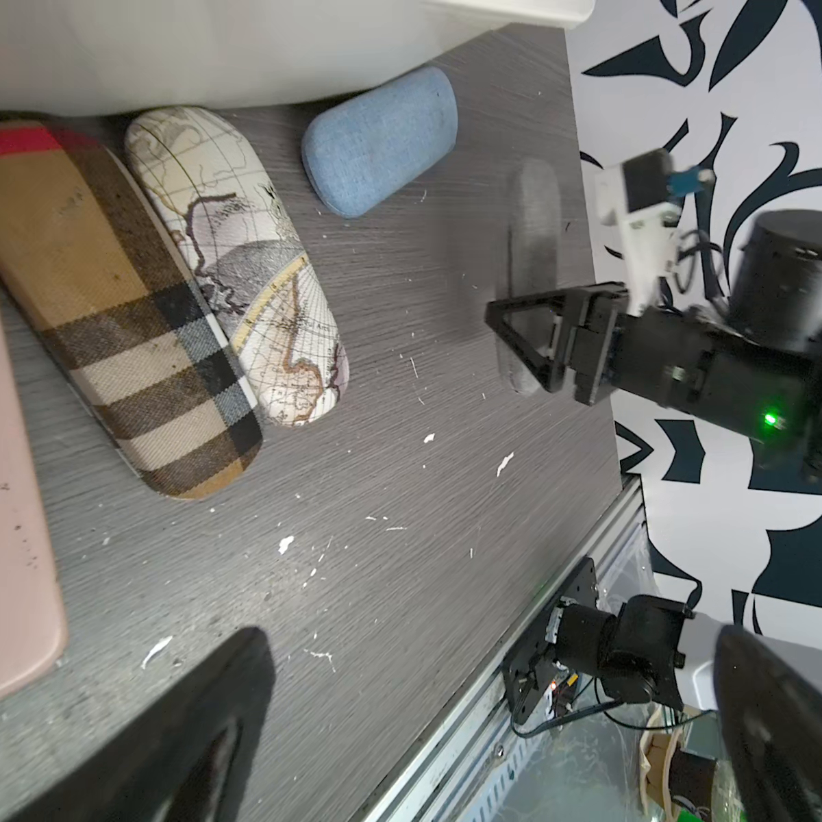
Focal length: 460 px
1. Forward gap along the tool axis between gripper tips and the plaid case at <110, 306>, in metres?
Roughly 0.117 metres.
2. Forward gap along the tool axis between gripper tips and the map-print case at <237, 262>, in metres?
Roughly 0.167 metres.
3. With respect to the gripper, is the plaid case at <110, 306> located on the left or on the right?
Left.
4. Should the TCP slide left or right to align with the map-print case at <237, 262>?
Left.
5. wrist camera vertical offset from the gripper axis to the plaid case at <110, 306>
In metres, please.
Up 0.035 metres.
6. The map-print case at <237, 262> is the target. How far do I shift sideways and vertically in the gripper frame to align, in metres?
Left 0.120 metres and up 0.041 metres.
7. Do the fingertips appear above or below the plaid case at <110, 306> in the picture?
Below.
